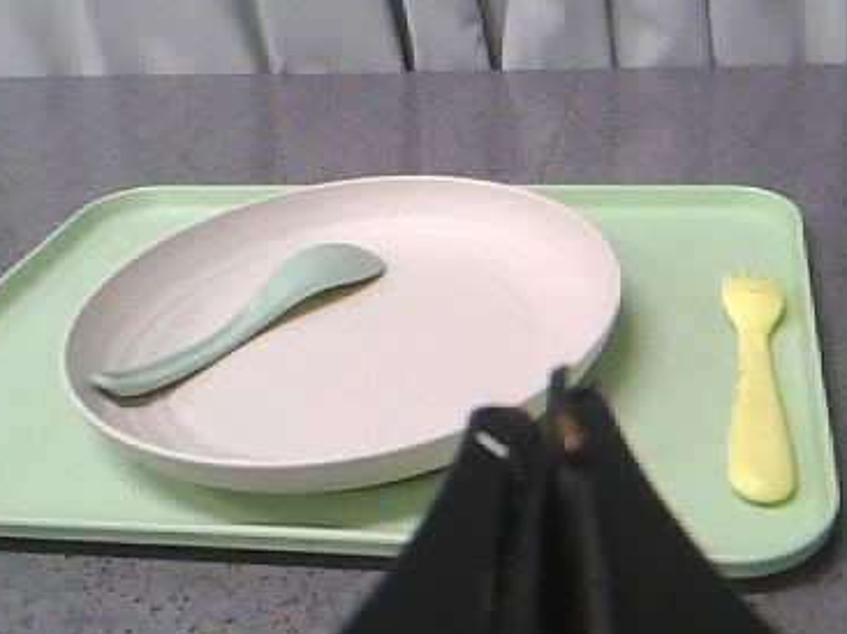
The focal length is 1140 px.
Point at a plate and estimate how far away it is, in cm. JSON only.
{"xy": [355, 394], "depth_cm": 45.0}
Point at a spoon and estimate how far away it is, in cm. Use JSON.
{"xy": [325, 267], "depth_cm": 52.0}
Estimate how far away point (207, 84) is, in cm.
83.9
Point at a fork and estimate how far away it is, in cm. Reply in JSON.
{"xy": [762, 456], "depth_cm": 39.2}
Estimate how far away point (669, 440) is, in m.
0.415
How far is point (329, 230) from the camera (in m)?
0.559
